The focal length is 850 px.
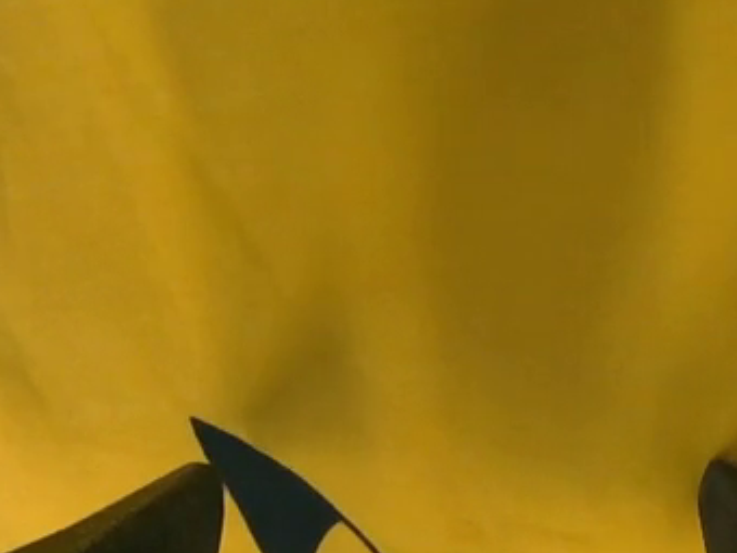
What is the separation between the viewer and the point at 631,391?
13.3 cm

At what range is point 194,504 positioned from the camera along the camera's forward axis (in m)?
0.14

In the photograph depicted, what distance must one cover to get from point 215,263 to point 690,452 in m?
0.08

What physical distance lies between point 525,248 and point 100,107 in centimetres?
6.4

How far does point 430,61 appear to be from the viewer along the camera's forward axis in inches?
4.44

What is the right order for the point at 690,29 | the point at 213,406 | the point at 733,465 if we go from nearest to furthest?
1. the point at 690,29
2. the point at 733,465
3. the point at 213,406

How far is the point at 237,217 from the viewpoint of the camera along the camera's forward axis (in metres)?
0.14

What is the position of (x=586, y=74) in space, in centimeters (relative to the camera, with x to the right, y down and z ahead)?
(2.8, -2.5, 10.8)

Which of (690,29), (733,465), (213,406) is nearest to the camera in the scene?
(690,29)

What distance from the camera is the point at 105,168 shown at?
136 mm

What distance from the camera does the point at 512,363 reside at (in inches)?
5.35

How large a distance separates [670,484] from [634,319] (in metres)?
0.04

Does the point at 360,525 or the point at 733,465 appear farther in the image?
the point at 360,525

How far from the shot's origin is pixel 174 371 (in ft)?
0.52

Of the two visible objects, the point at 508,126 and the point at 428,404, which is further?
the point at 428,404

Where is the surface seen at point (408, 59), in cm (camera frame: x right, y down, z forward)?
(0.6, -2.8, 11.3)

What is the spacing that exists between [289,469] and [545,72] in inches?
3.61

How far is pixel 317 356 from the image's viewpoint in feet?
0.48

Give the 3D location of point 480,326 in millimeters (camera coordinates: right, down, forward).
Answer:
(18, 8, 134)

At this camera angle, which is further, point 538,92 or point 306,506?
point 306,506

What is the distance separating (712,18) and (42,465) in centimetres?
15.3

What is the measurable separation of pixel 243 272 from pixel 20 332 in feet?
0.16

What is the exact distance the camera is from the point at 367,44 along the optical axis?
0.374 ft
